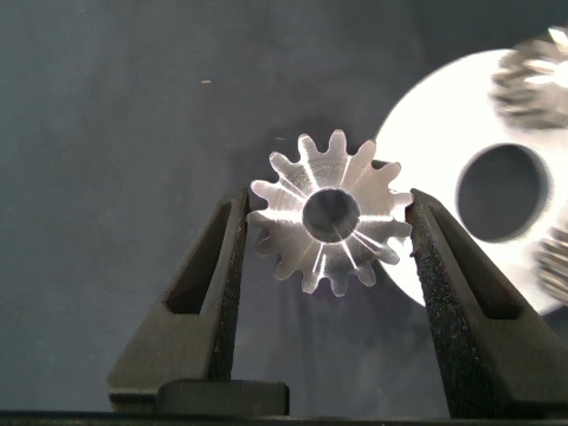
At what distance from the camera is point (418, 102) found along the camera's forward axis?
18.9cm

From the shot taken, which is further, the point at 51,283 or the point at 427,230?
the point at 51,283

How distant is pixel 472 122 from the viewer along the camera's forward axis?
190 mm

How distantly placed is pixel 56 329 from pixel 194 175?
11.0 cm

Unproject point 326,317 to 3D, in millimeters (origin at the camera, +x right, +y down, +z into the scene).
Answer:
(23, 57, 209)

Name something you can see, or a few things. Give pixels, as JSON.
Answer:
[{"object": "larger gear", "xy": [328, 225]}]

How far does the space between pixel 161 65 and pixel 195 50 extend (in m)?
0.018

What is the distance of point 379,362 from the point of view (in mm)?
214

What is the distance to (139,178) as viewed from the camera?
19.2 cm

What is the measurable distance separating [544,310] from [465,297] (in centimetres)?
16.6

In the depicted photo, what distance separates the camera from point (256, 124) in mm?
191

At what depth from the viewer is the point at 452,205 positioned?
0.648 ft

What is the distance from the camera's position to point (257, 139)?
0.631 feet

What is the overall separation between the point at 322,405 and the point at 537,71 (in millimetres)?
202

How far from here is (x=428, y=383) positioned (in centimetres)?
21.7

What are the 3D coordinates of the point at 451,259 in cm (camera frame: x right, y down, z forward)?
(4.0, 1.1, 9.1)

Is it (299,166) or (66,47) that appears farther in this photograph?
(66,47)

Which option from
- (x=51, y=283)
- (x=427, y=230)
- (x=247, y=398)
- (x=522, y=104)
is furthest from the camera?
(x=51, y=283)
